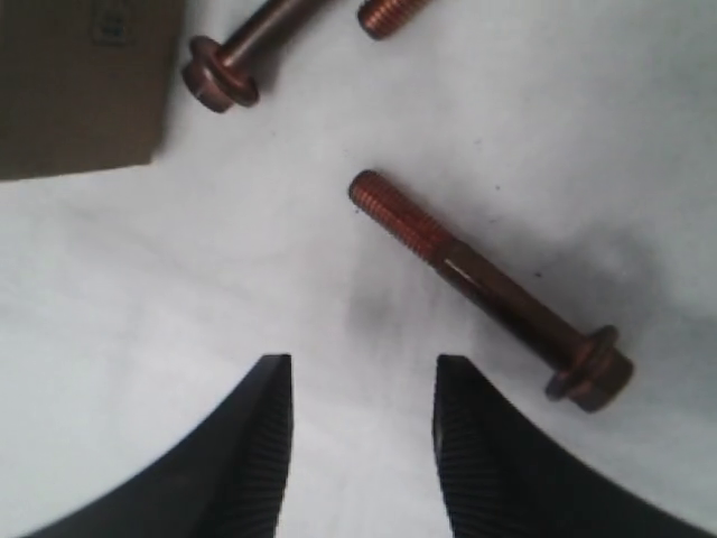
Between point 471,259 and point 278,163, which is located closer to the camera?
point 471,259

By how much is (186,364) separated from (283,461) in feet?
0.27

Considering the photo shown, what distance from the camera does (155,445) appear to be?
0.19 m

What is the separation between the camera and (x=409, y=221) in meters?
0.13

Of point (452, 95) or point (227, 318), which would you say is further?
point (227, 318)

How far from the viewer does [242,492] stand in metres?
0.07

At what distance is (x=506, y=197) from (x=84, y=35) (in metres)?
0.10

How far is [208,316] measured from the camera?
171 millimetres

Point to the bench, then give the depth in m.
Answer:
[169,303], 0.176 m

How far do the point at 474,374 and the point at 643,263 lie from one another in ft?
0.16

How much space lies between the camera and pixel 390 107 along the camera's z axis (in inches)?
5.32

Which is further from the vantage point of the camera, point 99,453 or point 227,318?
point 99,453

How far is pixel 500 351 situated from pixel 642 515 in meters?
0.08

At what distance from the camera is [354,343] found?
155 mm

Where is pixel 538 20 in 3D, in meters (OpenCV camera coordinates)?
(0.038, -0.048, 0.119)

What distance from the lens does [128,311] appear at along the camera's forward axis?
0.18m

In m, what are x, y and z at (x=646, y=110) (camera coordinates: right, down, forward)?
(0.060, -0.028, 0.116)

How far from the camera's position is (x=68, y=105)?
12.5 cm
